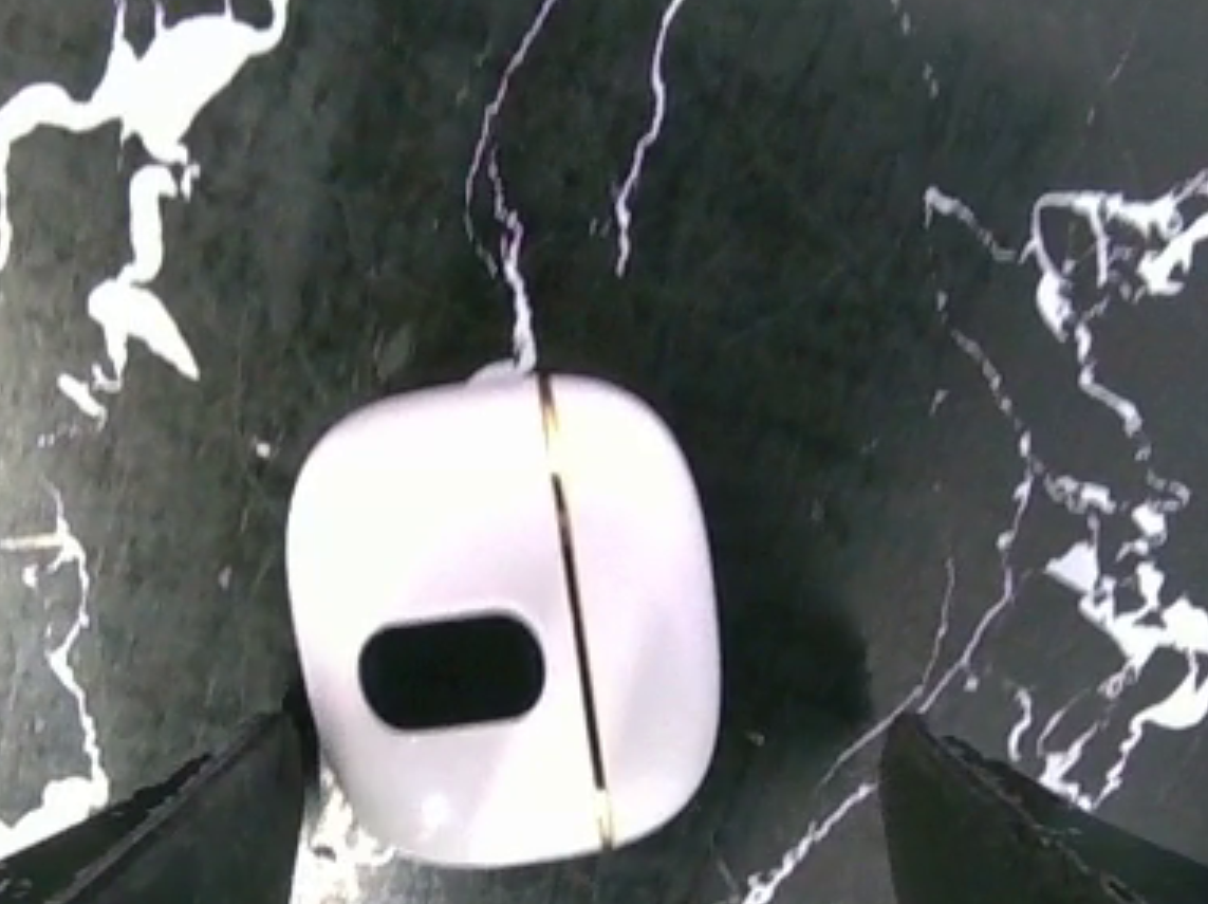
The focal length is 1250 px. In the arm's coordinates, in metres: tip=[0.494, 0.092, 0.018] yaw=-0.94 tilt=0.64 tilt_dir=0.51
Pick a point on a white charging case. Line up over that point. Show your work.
White charging case: pixel (505, 620)
Where the gripper would land: (584, 733)
Offset right in the image ≈ -0.009 m
Offset up in the image ≈ 0.019 m
Image right, in the arm's axes = (cos(yaw), sin(yaw)) = (cos(-0.94), sin(-0.94)) = (0.590, -0.808)
Image up, in the arm's axes = (-sin(yaw), cos(yaw)) = (0.808, 0.590)
Move = offset right × image right + offset up × image up = -0.009 × (0.590, -0.808) + 0.019 × (0.808, 0.590) = (0.010, 0.018) m
Goal = tip + move = (0.494, 0.092) + (0.010, 0.018) = (0.504, 0.110) m
Distance to move = √(0.010² + 0.018²) = 0.021 m
Lined up already (within 0.02 m)? 0.021 ≥ 0.02, so no
